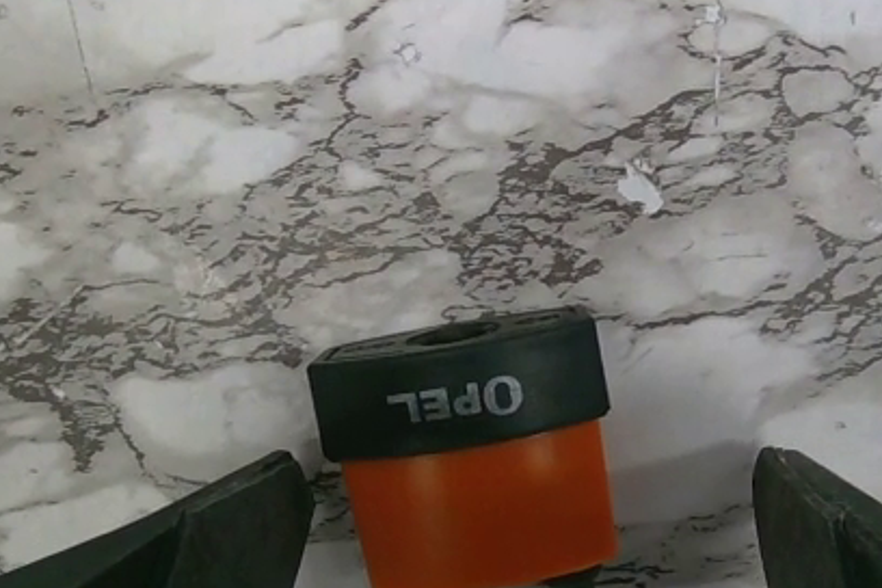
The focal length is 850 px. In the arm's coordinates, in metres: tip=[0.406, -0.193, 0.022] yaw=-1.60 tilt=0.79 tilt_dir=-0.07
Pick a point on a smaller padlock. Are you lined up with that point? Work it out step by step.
Smaller padlock: at (459, 426)
Spot straight below the gripper: (528, 469)
Offset right in the image ≈ -0.010 m
Offset up in the image ≈ 0.011 m
Image right, in the arm's axes = (cos(yaw), sin(yaw)) = (cos(-1.60), sin(-1.60)) = (-0.029, -1.000)
Image up, in the arm's axes = (-sin(yaw), cos(yaw)) = (1.000, -0.029)
Move = offset right × image right + offset up × image up = -0.010 × (-0.029, -1.000) + 0.011 × (1.000, -0.029) = (0.011, 0.010) m
Goal = tip + move = (0.406, -0.193) + (0.011, 0.010) = (0.417, -0.183) m
Distance to move = √(0.011² + 0.010²) = 0.015 m
Lined up (within 0.02 m)? 0.015 < 0.02, so yes
